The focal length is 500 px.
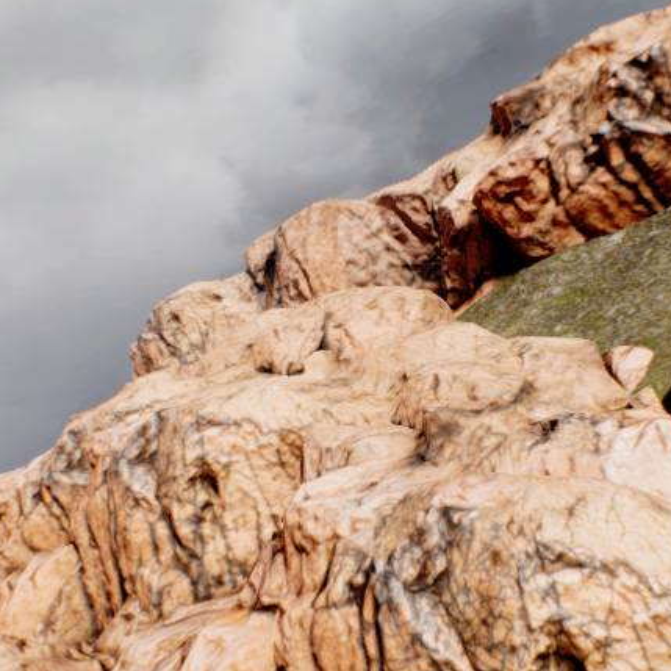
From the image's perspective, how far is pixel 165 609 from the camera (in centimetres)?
3298

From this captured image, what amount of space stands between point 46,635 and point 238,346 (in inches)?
1248

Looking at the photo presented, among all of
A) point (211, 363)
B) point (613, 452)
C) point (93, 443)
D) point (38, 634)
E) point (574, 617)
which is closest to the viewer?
point (574, 617)

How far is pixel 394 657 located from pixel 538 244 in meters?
44.0

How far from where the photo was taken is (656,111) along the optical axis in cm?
4187

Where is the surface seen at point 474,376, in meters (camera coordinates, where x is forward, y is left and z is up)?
(30.94, -8.90, -2.60)

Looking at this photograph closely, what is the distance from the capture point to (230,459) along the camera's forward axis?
113ft

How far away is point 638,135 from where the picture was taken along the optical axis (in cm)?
4095

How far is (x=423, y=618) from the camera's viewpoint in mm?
15122

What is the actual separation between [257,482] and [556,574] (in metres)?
23.4

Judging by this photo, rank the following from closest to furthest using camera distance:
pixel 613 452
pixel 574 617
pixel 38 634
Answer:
1. pixel 574 617
2. pixel 613 452
3. pixel 38 634

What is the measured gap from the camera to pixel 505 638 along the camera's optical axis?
13.5 m

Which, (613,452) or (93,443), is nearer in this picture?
(613,452)

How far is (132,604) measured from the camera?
113ft

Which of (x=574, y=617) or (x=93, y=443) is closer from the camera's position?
(x=574, y=617)

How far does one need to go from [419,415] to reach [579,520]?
666 inches

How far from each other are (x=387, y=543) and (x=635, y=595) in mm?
7843

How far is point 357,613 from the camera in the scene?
16803 millimetres

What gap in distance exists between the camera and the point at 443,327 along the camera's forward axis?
43.4 metres

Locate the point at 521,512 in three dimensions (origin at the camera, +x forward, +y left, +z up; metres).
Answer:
(15.27, -5.91, -5.59)

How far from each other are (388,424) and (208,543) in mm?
14015

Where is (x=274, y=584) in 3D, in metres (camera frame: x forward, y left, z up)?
(23.33, 2.68, -11.39)

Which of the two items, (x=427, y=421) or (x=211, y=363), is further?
(x=211, y=363)
